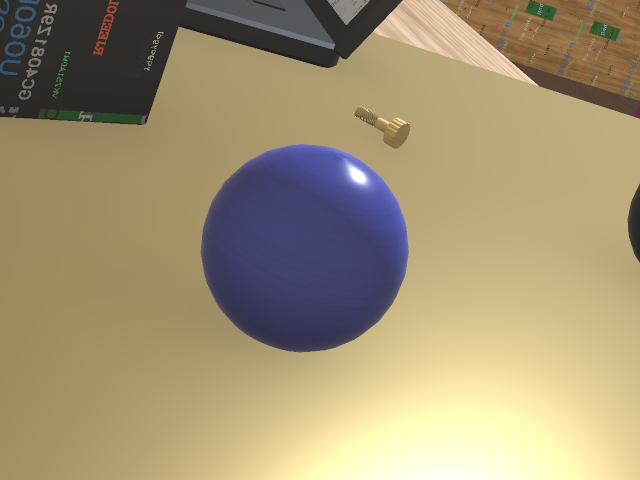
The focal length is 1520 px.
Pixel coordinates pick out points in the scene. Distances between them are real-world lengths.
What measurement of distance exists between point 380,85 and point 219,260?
329 millimetres

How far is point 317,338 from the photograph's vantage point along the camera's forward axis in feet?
1.315

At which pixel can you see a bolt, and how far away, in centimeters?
(390, 131), 62.4 centimeters

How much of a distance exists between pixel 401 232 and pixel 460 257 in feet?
0.451

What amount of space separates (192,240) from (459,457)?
0.383ft

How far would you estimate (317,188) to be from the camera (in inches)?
15.45

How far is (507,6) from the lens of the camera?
3912 millimetres

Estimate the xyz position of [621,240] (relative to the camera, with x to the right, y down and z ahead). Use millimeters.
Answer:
(124, 0, 626)

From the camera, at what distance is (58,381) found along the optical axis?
0.362m

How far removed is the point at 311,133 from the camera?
609 mm

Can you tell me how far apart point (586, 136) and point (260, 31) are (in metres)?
0.184

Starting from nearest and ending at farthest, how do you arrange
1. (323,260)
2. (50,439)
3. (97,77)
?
(50,439), (323,260), (97,77)

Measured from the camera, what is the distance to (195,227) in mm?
478

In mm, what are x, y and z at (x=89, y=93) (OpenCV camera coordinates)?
(-79, -50, 522)

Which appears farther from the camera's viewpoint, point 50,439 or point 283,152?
point 283,152

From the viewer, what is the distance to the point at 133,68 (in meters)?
0.529

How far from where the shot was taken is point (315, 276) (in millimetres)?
389
